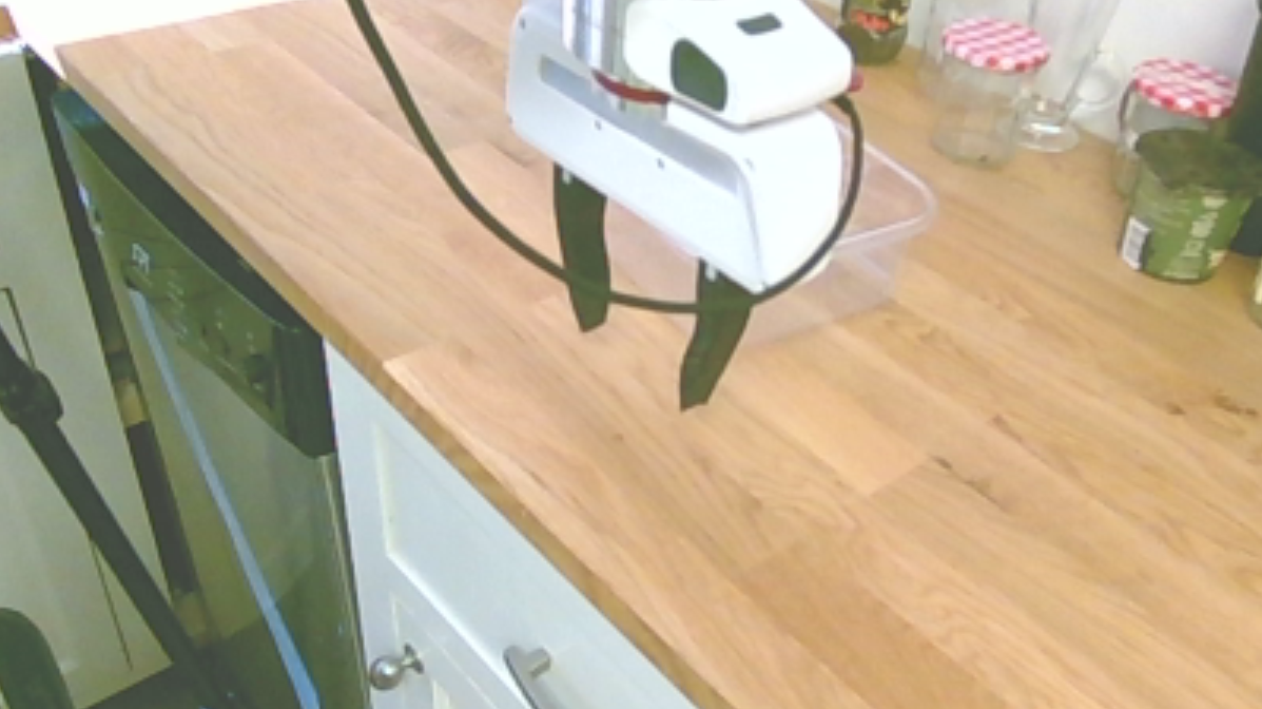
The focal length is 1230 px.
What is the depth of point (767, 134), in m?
0.49
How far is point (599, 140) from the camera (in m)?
0.57
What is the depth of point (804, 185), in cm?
50.2
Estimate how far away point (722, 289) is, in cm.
55.7
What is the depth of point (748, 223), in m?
0.52
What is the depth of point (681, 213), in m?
0.55
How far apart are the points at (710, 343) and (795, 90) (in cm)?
14.2
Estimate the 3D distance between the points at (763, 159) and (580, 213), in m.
0.16
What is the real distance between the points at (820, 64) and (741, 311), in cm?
13.5
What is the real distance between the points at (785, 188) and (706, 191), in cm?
4.7
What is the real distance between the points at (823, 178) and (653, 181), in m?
0.09
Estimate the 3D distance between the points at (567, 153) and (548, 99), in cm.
2.7
